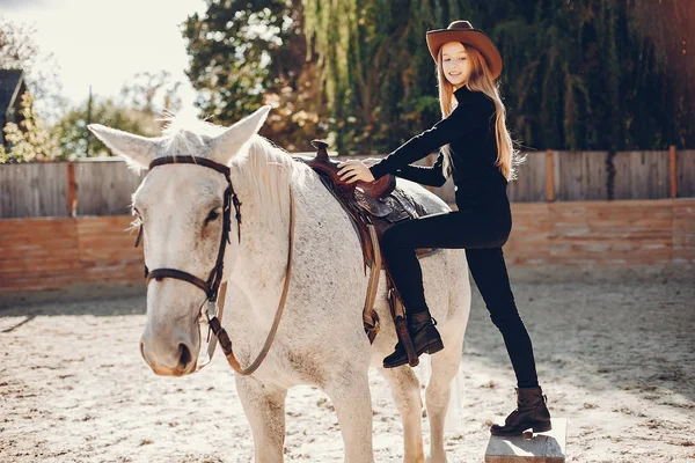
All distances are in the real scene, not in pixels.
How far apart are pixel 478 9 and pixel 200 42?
13.3 metres

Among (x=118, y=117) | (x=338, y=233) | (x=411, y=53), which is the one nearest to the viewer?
(x=338, y=233)

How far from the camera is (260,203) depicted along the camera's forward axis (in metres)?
2.49

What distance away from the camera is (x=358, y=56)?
13742mm

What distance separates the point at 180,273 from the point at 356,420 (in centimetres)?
89

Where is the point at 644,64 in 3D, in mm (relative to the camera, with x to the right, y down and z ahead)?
(5161, -2907, 12586)

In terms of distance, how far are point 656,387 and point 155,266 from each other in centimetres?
440

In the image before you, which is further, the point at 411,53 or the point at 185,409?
the point at 411,53

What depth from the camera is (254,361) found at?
260 centimetres

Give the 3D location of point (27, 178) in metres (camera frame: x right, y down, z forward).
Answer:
(-5.18, -0.85, 11.72)

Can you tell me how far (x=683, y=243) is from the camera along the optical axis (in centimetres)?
1128

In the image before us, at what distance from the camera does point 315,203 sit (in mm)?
2734

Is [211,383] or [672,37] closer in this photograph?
[211,383]

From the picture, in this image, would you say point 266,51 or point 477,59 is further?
point 266,51

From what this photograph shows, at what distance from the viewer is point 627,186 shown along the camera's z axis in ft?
41.3

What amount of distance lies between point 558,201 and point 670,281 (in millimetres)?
2072

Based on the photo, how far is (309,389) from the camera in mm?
5879

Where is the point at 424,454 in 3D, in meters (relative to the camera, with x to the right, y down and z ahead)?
(0.41, 1.20, 3.90)

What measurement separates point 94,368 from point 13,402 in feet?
3.77

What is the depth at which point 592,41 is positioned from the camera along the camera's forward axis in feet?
42.3

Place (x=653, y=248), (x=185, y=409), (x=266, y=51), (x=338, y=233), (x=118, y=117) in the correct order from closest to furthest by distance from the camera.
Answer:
(x=338, y=233) → (x=185, y=409) → (x=653, y=248) → (x=266, y=51) → (x=118, y=117)

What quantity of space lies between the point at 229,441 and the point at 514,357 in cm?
220

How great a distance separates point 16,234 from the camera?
11.1m
